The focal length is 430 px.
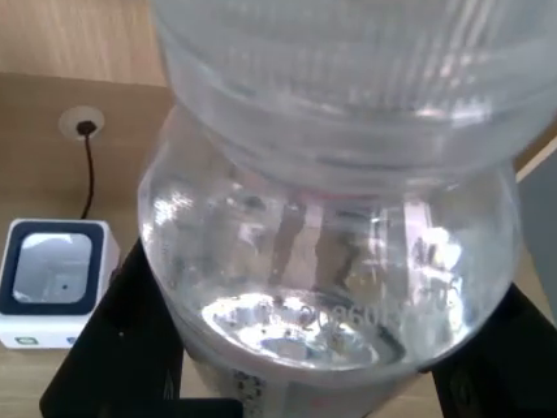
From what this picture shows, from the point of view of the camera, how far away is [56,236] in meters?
0.388

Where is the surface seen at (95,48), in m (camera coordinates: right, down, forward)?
(-0.226, -0.197, 0.513)

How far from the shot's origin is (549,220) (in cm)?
149.7

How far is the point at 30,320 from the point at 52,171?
0.208 meters

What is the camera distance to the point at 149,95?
1.855 ft

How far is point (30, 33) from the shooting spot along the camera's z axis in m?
0.494

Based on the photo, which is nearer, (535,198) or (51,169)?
(51,169)

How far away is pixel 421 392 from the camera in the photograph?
44.8 centimetres

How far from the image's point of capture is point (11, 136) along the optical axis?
1.672ft

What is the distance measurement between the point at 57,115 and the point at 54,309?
284 millimetres

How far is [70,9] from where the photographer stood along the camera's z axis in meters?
0.467

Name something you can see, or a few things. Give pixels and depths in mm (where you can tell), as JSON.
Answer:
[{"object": "white scanner", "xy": [50, 285], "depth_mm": 370}, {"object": "bottle", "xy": [329, 231]}]

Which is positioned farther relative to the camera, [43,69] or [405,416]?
[43,69]

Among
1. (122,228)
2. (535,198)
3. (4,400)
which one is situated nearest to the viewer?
(4,400)

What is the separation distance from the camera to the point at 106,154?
20.34 inches

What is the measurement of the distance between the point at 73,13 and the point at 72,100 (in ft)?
0.382

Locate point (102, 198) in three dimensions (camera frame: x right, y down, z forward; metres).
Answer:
(-0.208, -0.012, 0.488)

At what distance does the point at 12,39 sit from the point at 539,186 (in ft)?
5.372
